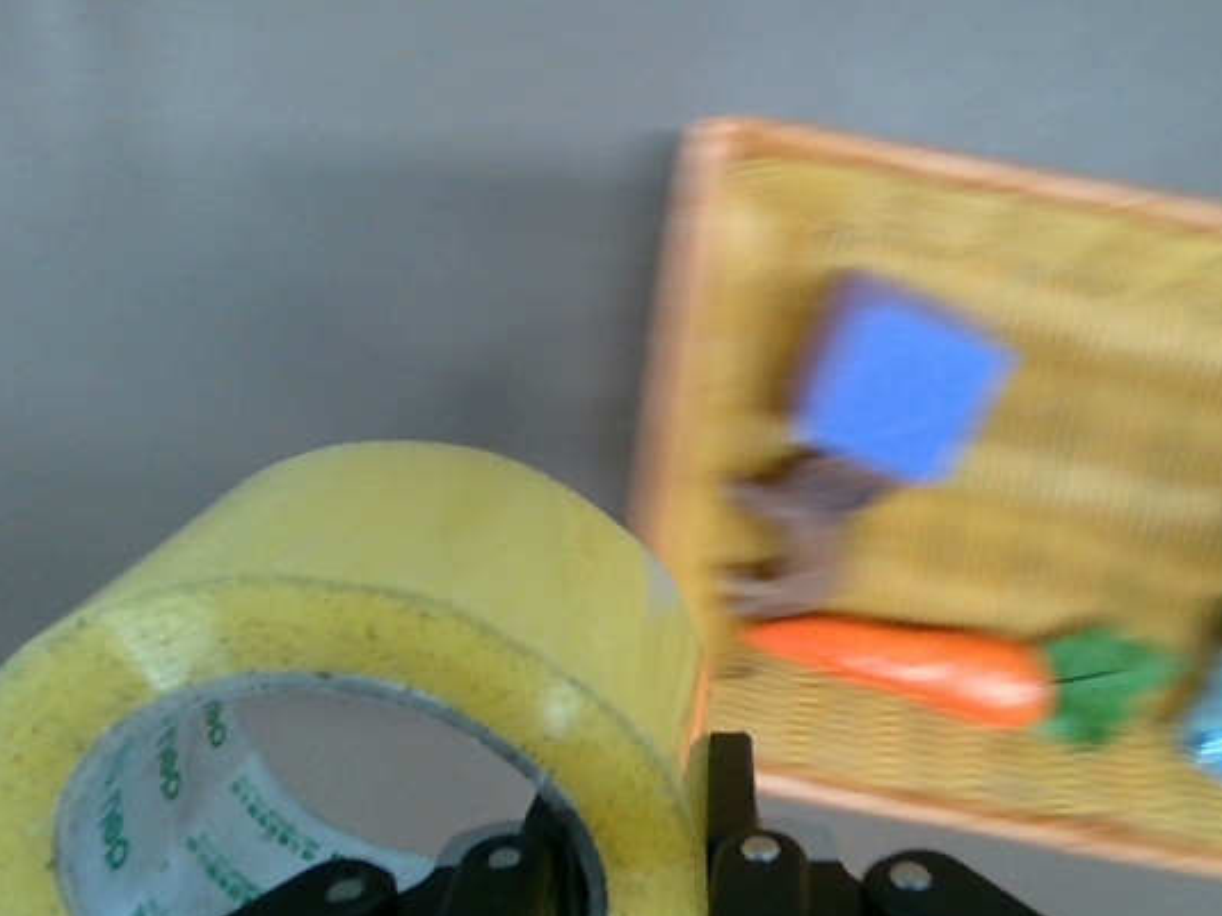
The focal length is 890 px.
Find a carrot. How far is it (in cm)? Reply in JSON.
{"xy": [905, 670], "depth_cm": 42.8}
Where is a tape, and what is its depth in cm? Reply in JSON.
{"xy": [368, 590], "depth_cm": 10.9}
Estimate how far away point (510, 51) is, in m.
0.379
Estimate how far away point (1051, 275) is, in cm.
38.7
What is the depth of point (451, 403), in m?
0.428
